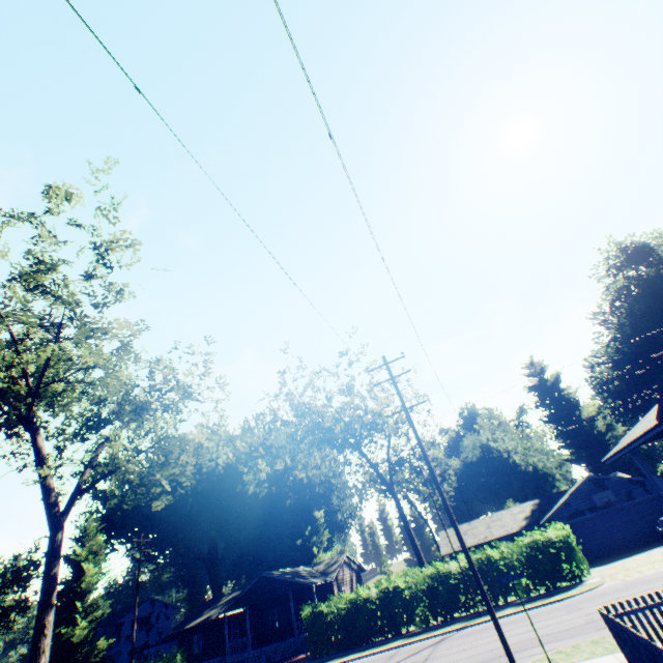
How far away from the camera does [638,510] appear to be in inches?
1117

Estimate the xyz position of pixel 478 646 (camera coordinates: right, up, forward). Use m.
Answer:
(6.45, -13.88, 14.59)

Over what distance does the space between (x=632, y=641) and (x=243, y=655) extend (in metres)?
37.0

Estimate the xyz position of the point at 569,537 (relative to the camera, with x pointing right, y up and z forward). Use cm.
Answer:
(1572, -1360, 2192)

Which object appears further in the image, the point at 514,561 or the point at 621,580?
the point at 514,561

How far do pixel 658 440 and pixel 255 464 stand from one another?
79.6 meters

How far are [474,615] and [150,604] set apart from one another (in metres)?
59.2

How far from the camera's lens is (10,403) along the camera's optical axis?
1309 centimetres

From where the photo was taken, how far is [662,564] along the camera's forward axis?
60.1ft

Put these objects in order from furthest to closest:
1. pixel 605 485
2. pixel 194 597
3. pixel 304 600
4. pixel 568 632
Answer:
pixel 194 597 > pixel 304 600 > pixel 605 485 > pixel 568 632

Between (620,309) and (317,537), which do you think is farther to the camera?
(317,537)

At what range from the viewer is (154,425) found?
19.1 metres

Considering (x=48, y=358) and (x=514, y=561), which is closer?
(x=48, y=358)

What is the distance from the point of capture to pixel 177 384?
21.7 metres

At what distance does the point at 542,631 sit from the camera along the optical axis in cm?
1388

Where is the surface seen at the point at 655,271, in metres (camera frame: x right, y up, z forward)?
(45.10, 8.30, 46.19)

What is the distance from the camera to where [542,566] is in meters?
21.5

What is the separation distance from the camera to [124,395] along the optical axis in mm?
17828

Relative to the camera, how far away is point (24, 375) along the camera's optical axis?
1552 cm

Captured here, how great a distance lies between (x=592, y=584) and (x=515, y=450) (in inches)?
2084

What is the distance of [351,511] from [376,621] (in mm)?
50083

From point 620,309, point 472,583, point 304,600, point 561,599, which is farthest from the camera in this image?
point 620,309

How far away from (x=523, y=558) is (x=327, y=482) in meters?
52.1
